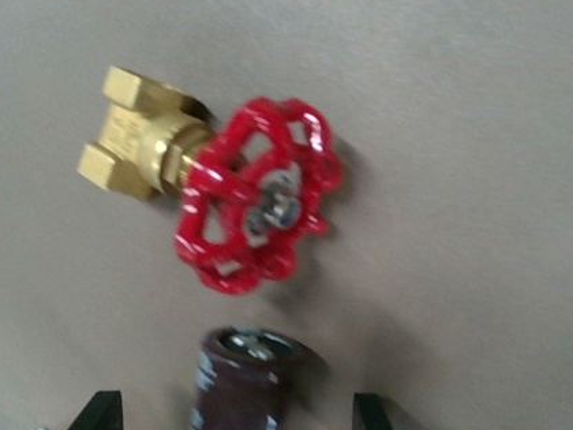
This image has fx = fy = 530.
**Question:** Is the camera more than 20 centimetres away from the red valve @ <258, 193>? Format: JSON
**Answer:** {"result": false}

**Question:** Find the depth of the tabletop @ <538, 104>. Use cm. Format: JSON
**Answer:** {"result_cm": 13.8}

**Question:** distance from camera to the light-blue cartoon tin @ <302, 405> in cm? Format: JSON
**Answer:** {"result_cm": null}

